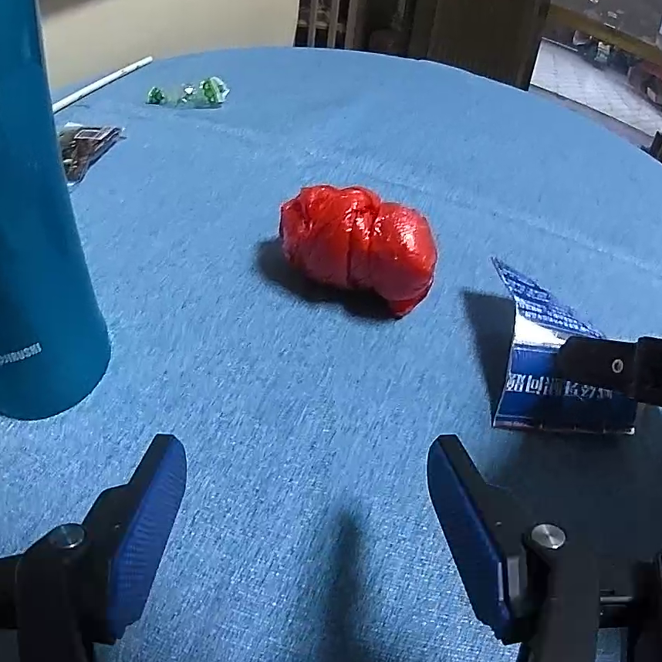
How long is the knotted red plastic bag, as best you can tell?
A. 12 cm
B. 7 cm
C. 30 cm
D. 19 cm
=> B
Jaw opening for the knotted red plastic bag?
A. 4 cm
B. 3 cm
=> A
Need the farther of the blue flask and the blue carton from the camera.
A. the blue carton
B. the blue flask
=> A
